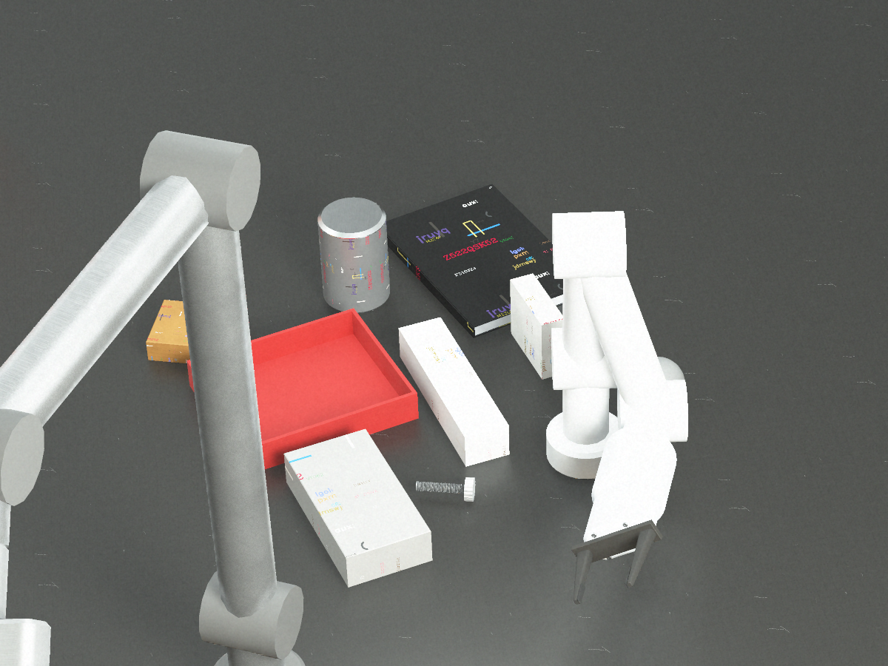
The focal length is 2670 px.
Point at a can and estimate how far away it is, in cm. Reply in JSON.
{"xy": [354, 254], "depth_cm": 287.2}
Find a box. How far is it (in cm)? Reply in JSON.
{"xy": [453, 391], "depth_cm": 275.3}
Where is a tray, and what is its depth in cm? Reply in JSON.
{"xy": [325, 385], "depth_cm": 282.7}
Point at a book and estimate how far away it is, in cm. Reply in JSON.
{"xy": [474, 255], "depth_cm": 297.9}
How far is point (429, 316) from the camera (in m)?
2.919
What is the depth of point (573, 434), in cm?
268.7
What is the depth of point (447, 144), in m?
3.178
